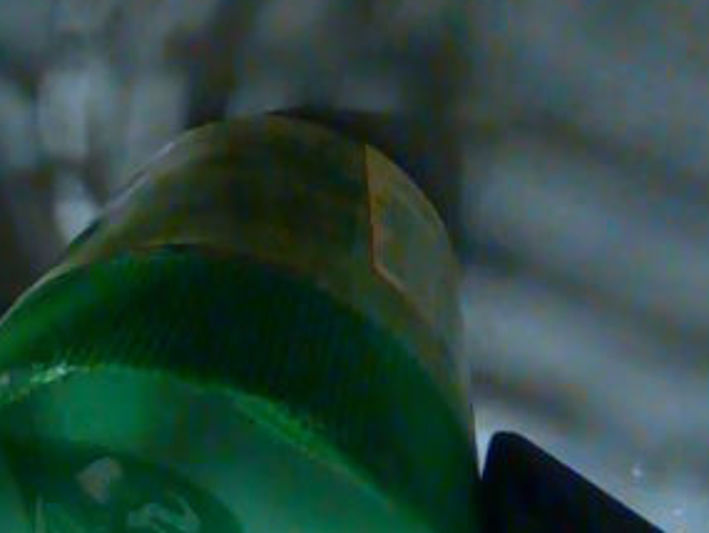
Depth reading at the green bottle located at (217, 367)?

7.3 cm

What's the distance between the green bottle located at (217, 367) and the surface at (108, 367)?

1.0 cm

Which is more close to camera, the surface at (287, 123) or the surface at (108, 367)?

the surface at (108, 367)

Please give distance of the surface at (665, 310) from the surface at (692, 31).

5.0 cm

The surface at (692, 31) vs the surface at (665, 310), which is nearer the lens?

the surface at (692, 31)

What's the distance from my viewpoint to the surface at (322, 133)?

13.7 cm

